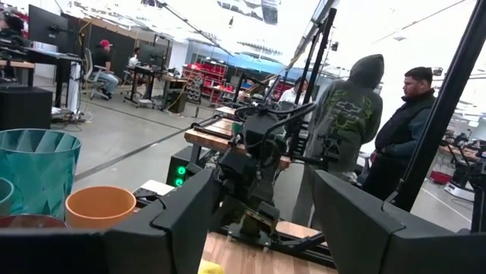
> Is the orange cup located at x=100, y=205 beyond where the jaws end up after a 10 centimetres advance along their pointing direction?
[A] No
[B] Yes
[B] Yes
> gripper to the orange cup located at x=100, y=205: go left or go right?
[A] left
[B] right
[A] left
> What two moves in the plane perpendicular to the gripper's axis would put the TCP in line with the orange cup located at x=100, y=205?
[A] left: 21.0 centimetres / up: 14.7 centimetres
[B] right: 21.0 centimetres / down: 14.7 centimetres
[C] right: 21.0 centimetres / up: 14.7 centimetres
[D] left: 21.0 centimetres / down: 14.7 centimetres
[D] left: 21.0 centimetres / down: 14.7 centimetres
